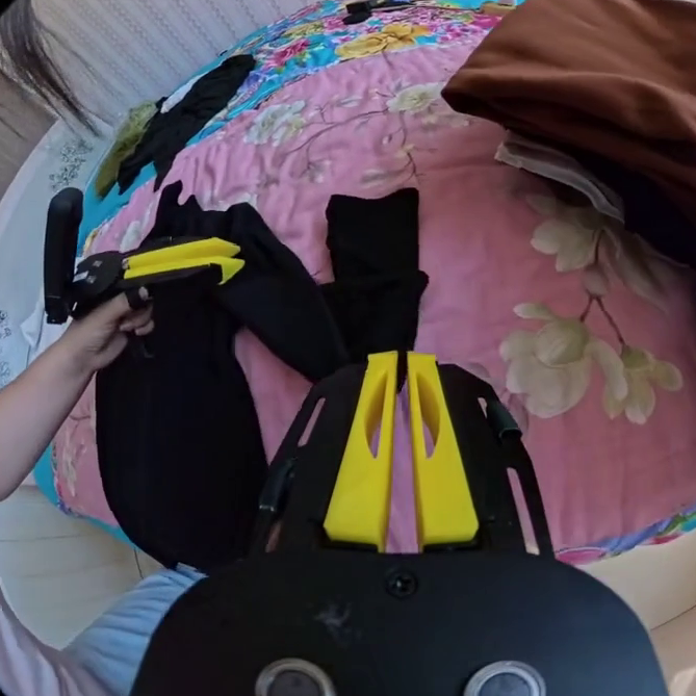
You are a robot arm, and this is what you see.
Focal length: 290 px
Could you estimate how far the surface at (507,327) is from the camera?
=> 8.7 inches
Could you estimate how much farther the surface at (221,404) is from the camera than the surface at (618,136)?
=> 8.3 inches
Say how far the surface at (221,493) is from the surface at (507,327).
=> 13.5 inches
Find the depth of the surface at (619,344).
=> 6.8 inches
